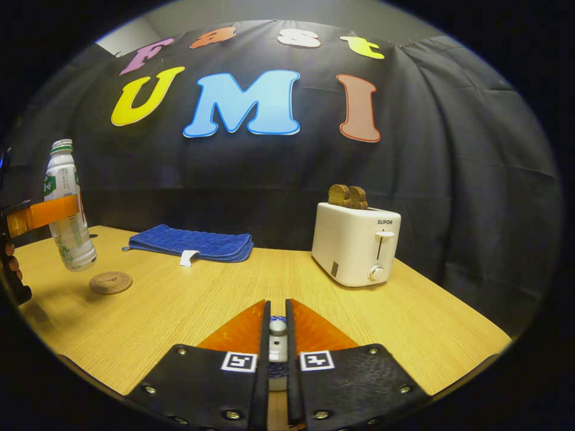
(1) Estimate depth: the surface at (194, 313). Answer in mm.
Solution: Roughly 211mm from the viewpoint.
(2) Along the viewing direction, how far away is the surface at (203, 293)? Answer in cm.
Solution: Roughly 27.3cm from the viewpoint.
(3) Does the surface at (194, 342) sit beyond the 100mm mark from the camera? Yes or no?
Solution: Yes
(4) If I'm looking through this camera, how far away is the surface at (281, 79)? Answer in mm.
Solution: It's 482mm away.
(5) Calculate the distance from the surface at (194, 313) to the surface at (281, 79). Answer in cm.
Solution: It comes to 74.0cm.
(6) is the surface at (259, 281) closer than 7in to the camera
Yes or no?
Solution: No
